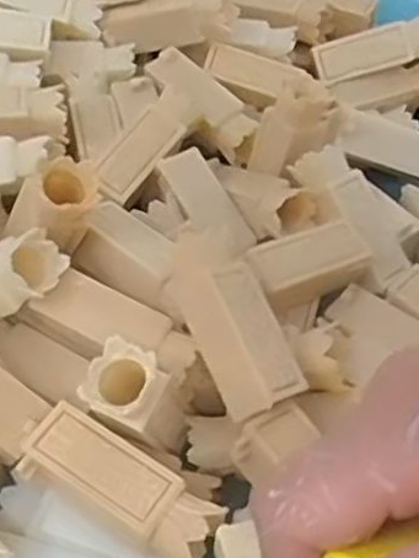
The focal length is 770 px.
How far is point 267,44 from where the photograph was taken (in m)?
0.365

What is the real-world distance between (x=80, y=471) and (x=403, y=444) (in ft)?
0.379

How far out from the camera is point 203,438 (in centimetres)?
26.0

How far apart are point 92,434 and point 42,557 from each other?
38mm

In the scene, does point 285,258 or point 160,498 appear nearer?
point 160,498

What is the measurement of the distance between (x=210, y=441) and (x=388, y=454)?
0.118 meters

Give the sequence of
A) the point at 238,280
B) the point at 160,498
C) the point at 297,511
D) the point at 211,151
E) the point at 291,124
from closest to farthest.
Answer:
the point at 297,511 < the point at 160,498 < the point at 238,280 < the point at 291,124 < the point at 211,151

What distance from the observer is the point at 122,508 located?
226 millimetres

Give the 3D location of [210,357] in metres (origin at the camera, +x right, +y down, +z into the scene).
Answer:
(0.001, 0.025, 0.250)

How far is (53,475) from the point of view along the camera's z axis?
0.233m

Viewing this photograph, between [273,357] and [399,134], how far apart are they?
0.140 metres

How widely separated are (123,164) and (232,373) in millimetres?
110

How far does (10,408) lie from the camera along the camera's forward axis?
0.246 m

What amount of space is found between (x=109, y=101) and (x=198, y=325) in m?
0.137

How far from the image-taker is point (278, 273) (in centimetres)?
27.5

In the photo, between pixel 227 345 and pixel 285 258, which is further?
pixel 285 258

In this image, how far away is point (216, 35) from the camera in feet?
1.154

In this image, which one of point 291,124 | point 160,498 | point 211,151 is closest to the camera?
point 160,498

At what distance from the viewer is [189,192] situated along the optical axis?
0.309 metres

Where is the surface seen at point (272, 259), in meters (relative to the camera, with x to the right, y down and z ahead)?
(0.023, -0.007, 0.277)

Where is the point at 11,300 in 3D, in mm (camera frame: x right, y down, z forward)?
(-66, 7, 265)

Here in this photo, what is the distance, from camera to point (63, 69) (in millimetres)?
348

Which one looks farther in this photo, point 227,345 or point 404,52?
point 404,52
